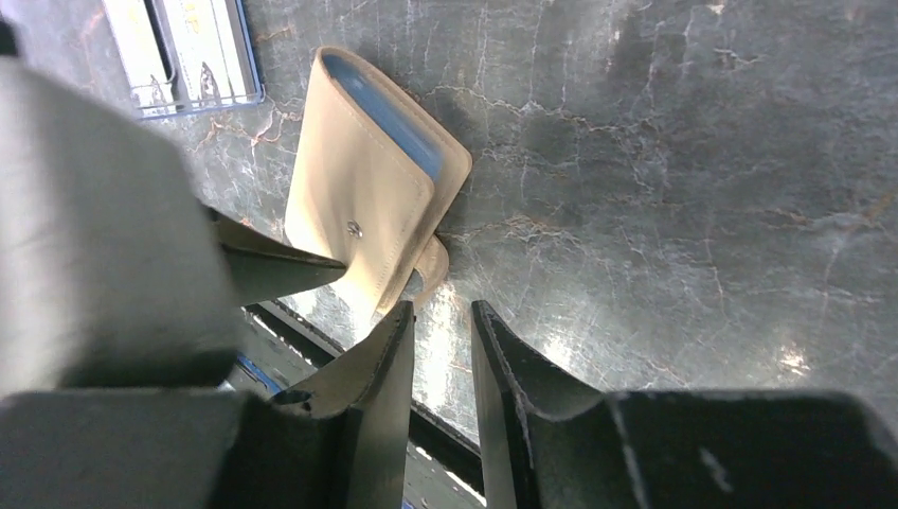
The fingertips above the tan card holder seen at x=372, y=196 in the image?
No.
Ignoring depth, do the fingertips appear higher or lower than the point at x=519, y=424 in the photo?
The fingertips are higher in the photo.
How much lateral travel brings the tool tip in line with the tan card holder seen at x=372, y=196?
Just about 0.028 metres to the left.
